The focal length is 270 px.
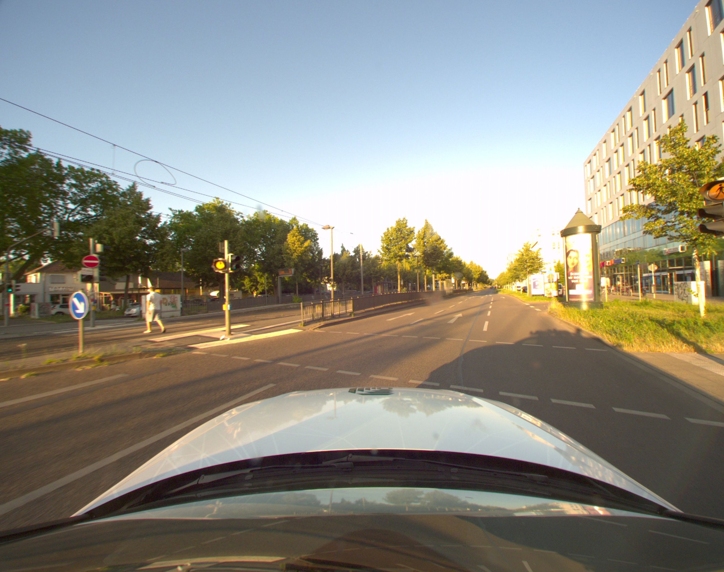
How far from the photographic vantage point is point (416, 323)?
39.4 feet

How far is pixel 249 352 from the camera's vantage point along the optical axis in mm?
6902

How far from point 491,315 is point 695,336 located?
8816 mm

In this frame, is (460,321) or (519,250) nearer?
(460,321)

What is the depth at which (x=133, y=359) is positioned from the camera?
6214 millimetres

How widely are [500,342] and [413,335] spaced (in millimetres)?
2610

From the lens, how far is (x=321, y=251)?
5163 cm

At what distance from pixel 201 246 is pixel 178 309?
19.0m

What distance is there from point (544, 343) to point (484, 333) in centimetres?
195

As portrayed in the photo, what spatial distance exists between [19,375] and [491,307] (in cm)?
2348

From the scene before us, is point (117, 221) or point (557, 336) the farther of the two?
point (117, 221)

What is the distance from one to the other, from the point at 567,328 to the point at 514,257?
29898mm

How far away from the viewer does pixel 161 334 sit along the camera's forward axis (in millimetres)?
9996

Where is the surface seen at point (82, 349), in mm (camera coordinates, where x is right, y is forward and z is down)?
(-7643, 7267, 1720)

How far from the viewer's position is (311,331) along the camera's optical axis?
33.0 ft

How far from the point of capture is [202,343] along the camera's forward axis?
8.03 meters

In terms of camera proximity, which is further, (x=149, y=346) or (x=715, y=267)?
(x=715, y=267)

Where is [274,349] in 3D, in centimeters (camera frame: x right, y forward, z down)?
(-245, 715, 169)

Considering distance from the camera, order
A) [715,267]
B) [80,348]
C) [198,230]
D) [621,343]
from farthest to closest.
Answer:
[198,230] > [715,267] > [80,348] > [621,343]

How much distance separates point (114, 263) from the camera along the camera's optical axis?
24.0 meters

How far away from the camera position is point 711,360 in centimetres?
534

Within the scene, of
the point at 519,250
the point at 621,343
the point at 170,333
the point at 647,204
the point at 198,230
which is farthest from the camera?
the point at 519,250

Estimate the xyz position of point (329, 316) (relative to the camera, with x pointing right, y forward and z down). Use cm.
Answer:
(-178, 1273, 149)
